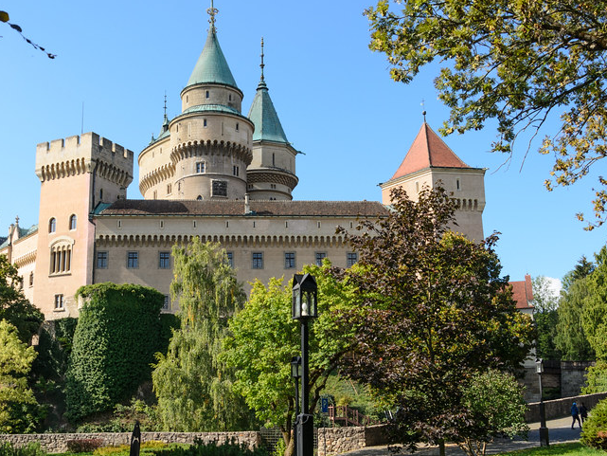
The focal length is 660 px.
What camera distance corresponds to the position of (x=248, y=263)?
49791 millimetres

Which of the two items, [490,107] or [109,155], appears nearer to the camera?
[490,107]

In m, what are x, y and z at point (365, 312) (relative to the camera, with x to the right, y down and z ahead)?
(1.30, 1.77, 14.03)

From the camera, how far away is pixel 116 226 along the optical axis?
4872cm

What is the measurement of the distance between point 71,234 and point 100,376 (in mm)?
15253

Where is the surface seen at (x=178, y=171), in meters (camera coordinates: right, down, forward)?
(-10.97, -4.97, 57.79)

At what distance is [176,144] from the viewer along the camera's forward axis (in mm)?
57441

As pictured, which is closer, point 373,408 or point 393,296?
point 393,296

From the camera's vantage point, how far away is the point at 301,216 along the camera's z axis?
51034 millimetres

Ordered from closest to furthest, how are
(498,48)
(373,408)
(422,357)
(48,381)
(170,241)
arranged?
(498,48) → (422,357) → (373,408) → (48,381) → (170,241)

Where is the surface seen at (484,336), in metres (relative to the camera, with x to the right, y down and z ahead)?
(4.68, 2.82, 17.60)

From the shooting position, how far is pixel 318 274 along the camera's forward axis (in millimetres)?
25455

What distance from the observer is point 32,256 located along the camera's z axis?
56.9 metres

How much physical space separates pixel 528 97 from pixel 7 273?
142 feet

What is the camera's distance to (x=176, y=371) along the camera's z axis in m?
30.1

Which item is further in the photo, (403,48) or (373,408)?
(373,408)

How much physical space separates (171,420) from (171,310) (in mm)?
18237

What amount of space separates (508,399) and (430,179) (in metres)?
34.0

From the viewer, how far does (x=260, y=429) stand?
32867 mm

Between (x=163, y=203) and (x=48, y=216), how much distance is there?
9537 mm

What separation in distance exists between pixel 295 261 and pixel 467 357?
37.2 m

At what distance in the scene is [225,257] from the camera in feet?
123

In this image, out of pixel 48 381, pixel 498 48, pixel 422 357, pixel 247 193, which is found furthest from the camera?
pixel 247 193
